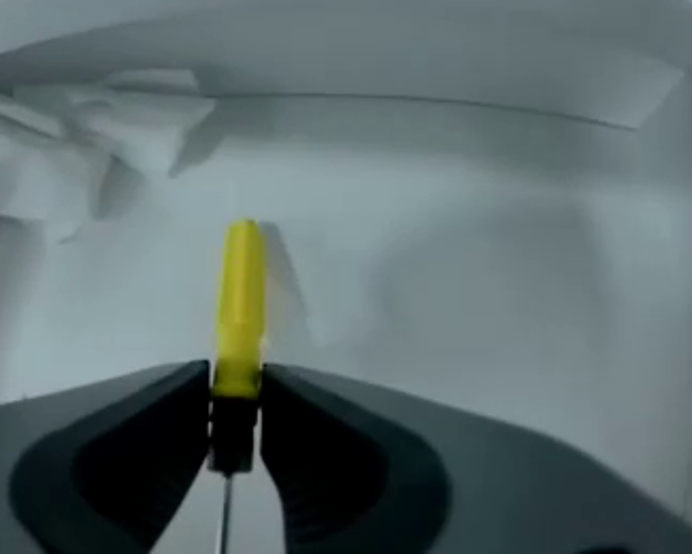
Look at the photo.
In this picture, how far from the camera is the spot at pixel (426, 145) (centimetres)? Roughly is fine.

18 centimetres

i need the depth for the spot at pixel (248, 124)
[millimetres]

171 millimetres

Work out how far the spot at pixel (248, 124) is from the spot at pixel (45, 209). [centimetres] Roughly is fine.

14 centimetres

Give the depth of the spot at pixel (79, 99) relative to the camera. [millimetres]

130 millimetres

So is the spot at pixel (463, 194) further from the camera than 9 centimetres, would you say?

Yes

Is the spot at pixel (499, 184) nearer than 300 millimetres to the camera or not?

Yes

